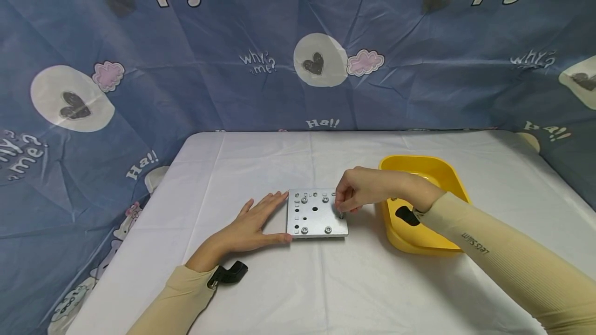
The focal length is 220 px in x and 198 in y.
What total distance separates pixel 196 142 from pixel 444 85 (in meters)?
0.695

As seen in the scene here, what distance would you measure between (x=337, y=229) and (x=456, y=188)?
275 mm

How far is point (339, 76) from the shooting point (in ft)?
1.651

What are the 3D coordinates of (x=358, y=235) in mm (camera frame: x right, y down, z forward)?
(114, 156, 461)

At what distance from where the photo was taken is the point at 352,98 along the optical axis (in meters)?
0.559

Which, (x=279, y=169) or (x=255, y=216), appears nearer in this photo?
(x=255, y=216)

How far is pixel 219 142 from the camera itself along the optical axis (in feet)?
2.211

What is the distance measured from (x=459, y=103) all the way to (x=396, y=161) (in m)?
0.260

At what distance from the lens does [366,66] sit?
1.634 feet

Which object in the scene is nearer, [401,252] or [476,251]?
[476,251]

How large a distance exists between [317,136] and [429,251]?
1.438ft

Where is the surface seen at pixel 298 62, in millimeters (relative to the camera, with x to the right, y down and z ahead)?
(-13, -260, 497)

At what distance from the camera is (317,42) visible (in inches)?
17.80

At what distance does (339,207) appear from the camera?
42.7 cm

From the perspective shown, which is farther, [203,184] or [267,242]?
[203,184]

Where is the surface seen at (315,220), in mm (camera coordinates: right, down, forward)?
(24, 118, 445)

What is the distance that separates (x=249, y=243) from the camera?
0.403 metres

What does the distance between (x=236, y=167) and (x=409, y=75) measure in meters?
0.504

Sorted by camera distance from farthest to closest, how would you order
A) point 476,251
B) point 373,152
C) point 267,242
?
point 373,152 → point 267,242 → point 476,251

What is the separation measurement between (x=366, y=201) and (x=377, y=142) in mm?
341

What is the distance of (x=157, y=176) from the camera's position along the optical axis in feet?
2.079

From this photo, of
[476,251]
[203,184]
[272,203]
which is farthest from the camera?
[203,184]

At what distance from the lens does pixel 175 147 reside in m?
0.676
